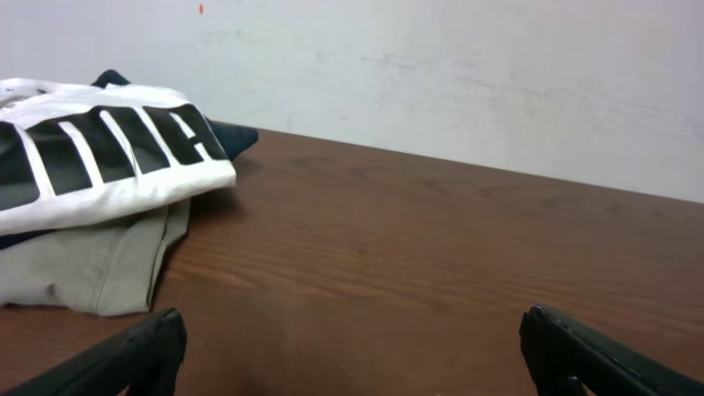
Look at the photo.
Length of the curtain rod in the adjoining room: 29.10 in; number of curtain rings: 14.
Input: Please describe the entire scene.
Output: A stack of folded fabric items, including a white one with a bold black pattern and a grey one, rests on the left side of a brown wood-grain surface. A pale, slightly marked wall stands behind the surface. Two dark gripper fingers extend into view from the lower corners.
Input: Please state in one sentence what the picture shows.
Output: The picture shows folded cloth items on a brown wooden surface in front of a pale wall, viewed from between two black gripper fingers.
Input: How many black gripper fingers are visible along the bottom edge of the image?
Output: Two
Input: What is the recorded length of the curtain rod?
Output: 29.10 in
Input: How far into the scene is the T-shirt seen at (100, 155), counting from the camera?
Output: roughly 26.7 cm
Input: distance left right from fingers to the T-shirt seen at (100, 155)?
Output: 19.1 cm left
